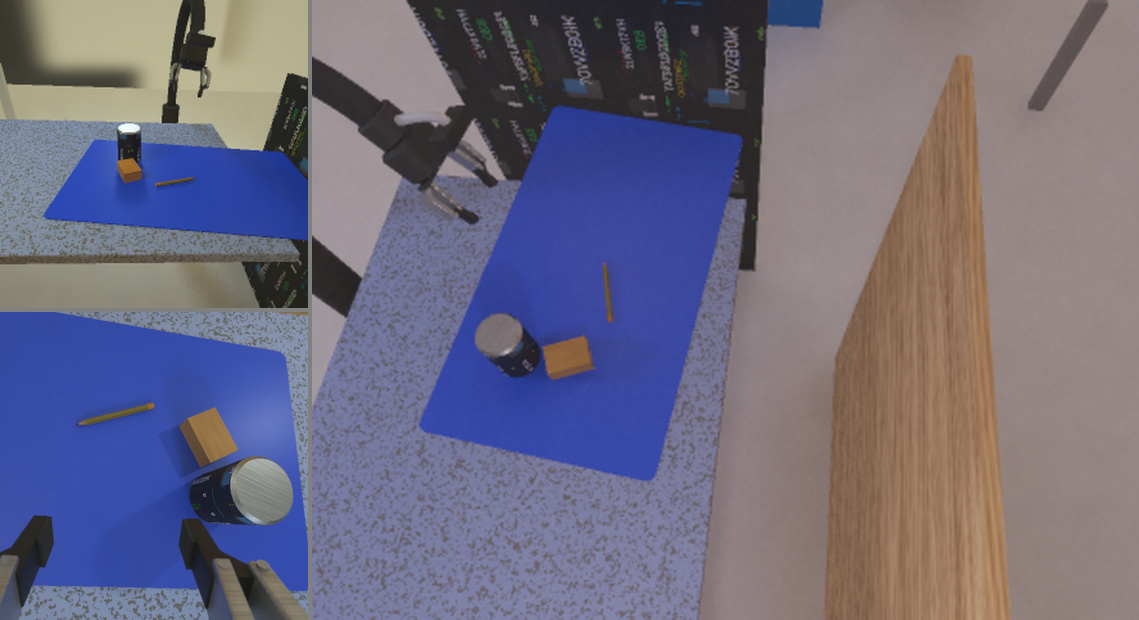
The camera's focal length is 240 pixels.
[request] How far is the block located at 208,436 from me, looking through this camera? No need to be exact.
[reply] 14in
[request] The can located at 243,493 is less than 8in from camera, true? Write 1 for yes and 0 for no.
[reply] 0
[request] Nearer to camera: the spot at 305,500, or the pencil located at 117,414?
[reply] The pencil located at 117,414
